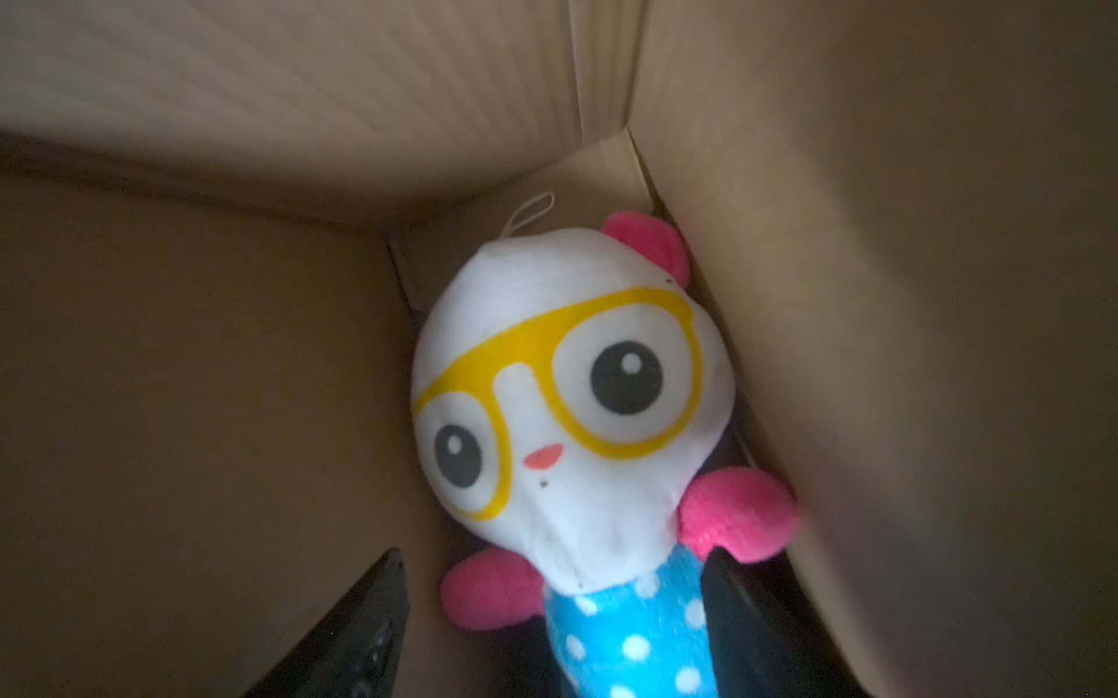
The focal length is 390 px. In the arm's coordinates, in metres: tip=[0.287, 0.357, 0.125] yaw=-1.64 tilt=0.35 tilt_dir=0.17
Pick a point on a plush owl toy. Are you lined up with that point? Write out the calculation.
Plush owl toy: at (572, 379)
Going straight down, the gripper lands at: (560, 511)
Gap right in the picture ≈ 0.003 m
Gap up in the picture ≈ 0.036 m
Picture right, in the arm's axes = (cos(yaw), sin(yaw)) = (cos(-1.64), sin(-1.64)) = (-0.069, -0.998)
Picture up, in the arm's axes = (-sin(yaw), cos(yaw)) = (0.998, -0.069)
Move = gap right * picture right + gap up * picture up = 0.003 * (-0.069, -0.998) + 0.036 * (0.998, -0.069) = (0.036, -0.005) m
Goal = tip + move = (0.287, 0.357) + (0.036, -0.005) = (0.323, 0.352) m
Distance to move = sqrt(0.036^2 + (-0.005)^2) = 0.036 m
Lined up (within 0.02 m)? 0.036 >= 0.02, so no
